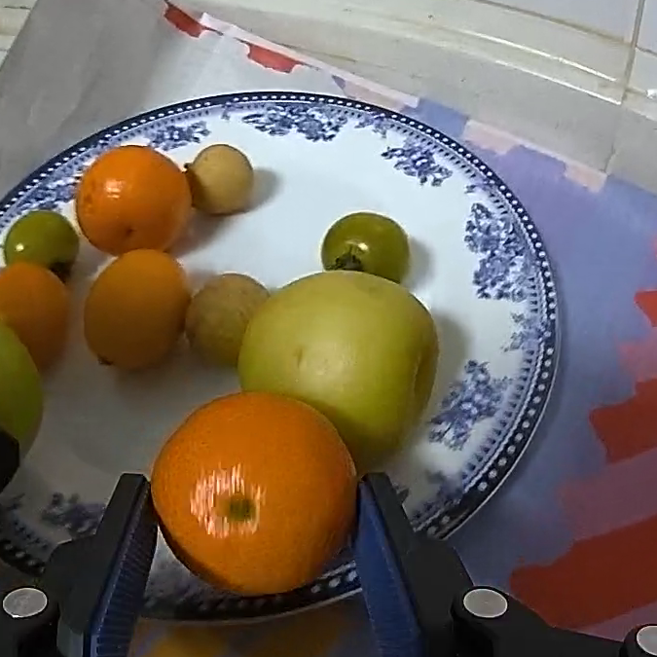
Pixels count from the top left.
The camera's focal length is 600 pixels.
Looking at the image, the green apple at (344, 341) is positioned relative to the orange at (257, 477) in this vertical direction: up.
Vertical direction of the blue-and-white plate at (328, 157) from the orange at (257, 477) in the frame: up
the depth move for the green apple to reach the blue-and-white plate at (328, 157), relative to the camera, is farther
the depth move for the blue-and-white plate at (328, 157) to reach the orange at (257, 477), relative to the camera, is closer
